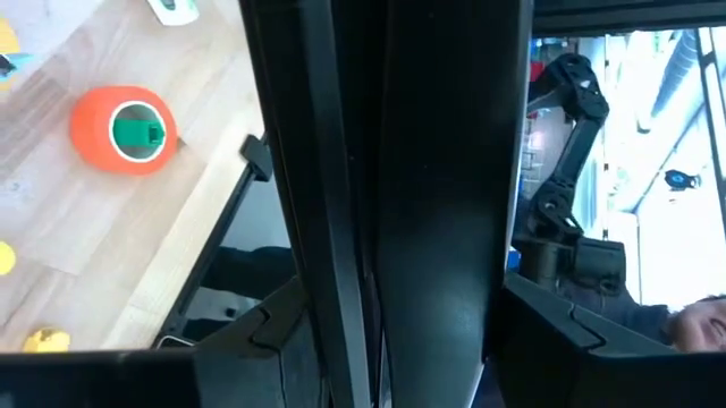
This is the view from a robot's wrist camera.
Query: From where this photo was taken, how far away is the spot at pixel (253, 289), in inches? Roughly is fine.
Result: 17 inches.
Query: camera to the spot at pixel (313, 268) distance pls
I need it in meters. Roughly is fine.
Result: 0.07 meters.
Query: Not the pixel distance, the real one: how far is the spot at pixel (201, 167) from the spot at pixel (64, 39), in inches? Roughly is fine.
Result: 5 inches.
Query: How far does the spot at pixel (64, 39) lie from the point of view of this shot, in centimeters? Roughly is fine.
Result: 23 centimeters.
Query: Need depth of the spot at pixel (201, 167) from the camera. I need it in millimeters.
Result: 341 millimeters.
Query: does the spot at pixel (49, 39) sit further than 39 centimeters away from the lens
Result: Nope.
